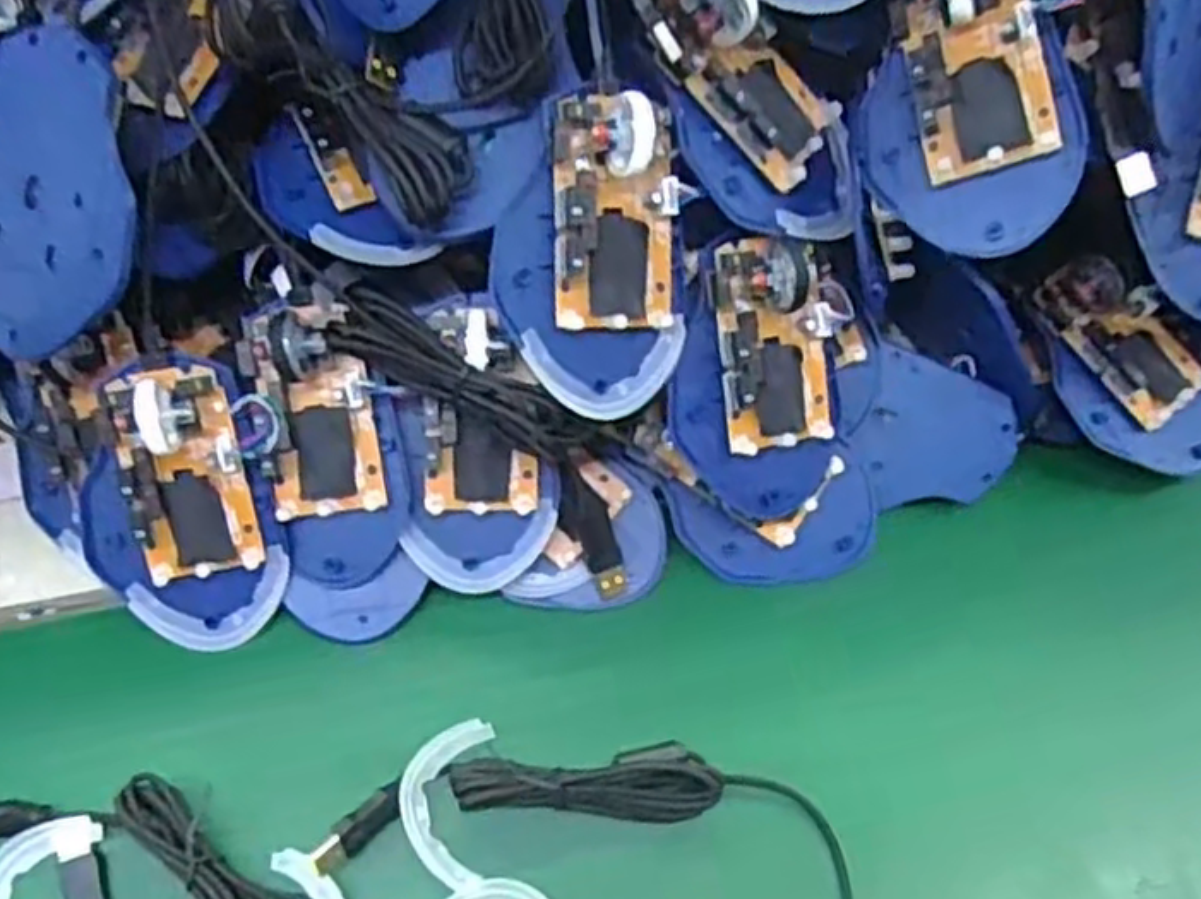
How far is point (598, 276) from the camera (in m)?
0.377
